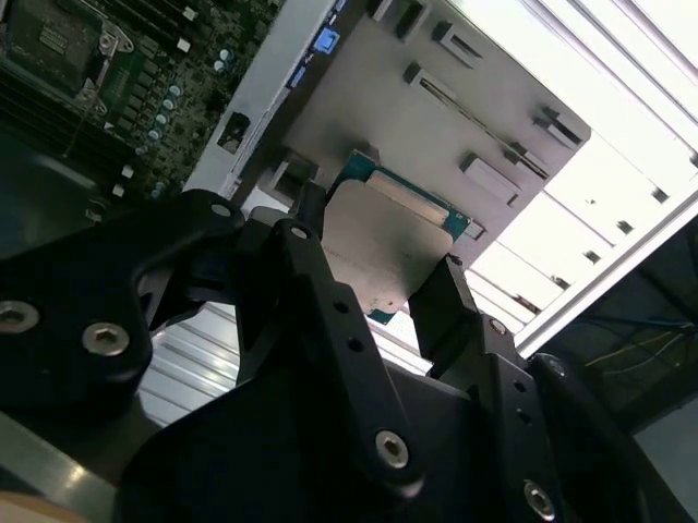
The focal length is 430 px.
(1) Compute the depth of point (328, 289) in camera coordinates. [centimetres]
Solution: 9.0 cm
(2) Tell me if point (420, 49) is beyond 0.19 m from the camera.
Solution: yes
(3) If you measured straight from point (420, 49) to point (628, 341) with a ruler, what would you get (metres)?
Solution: 1.555 m
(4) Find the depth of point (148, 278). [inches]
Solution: 3.2 in
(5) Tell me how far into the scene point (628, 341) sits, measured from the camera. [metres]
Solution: 1.497 m
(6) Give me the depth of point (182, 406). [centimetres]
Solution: 53.2 cm
